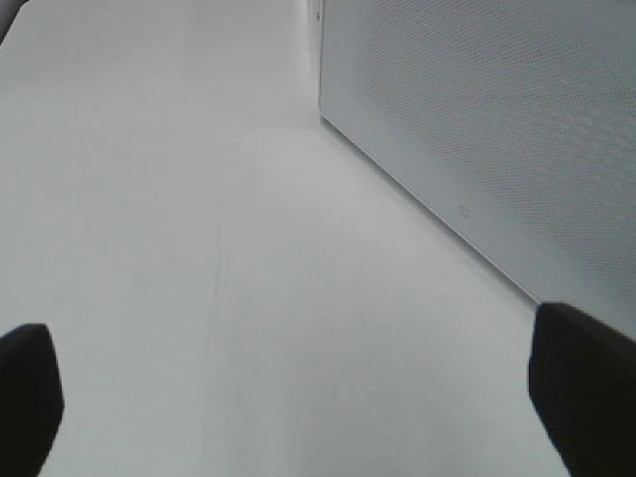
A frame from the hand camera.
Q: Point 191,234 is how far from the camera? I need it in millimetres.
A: 469mm
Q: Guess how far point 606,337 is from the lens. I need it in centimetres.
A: 10.5cm
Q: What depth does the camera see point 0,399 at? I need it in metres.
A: 0.098m
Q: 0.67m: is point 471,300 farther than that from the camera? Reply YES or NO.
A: NO
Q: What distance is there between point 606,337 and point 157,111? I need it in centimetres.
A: 51.9cm
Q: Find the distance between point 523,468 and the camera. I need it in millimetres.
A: 366mm
